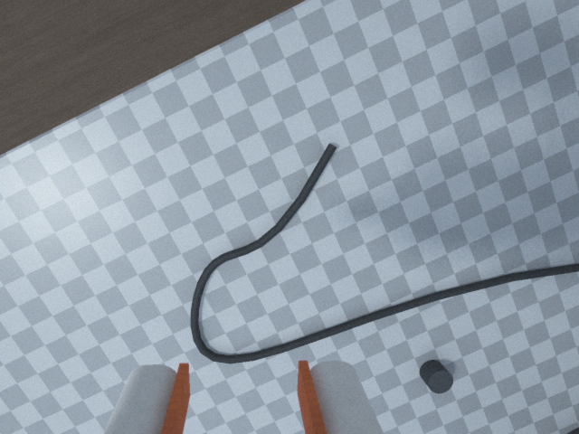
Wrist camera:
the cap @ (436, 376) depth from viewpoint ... 25 cm.
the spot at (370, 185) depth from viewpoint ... 23 cm.
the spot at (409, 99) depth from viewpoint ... 22 cm.
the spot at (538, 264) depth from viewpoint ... 26 cm.
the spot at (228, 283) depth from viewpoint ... 23 cm.
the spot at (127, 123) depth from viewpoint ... 20 cm.
